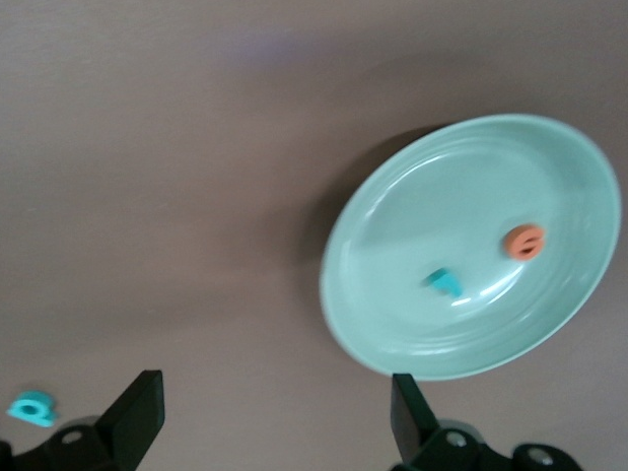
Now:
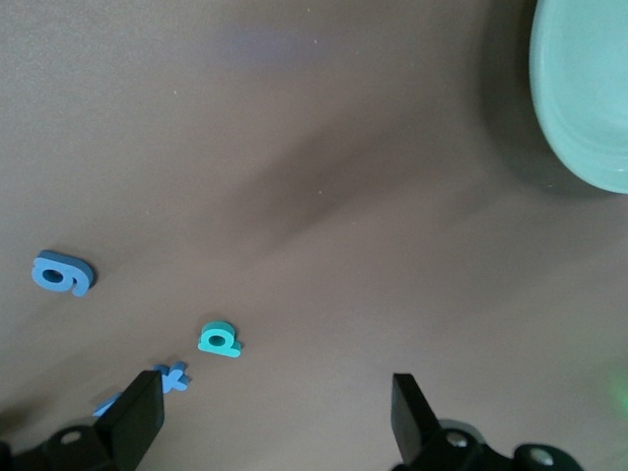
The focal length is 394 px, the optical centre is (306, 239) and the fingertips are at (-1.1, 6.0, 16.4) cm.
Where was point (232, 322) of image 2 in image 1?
[51, 394]
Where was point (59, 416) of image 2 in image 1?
out of view
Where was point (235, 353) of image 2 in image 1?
[47, 423]
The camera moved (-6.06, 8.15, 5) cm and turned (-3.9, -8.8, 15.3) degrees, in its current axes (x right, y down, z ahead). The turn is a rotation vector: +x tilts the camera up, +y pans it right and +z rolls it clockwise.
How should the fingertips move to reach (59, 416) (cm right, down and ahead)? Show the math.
In image 1: out of view, so can't triangulate
Estimated depth ≈ 31.9 cm
Right of the camera ≈ -20.3 cm
Down from the camera ≈ 14.6 cm
From the fingertips = (right, down, depth) - fingertips = (-20.3, 14.6, 31.9) - (-1.1, 6.0, 16.4) = (-19.2, 8.6, 15.5) cm
Between the fingers? no
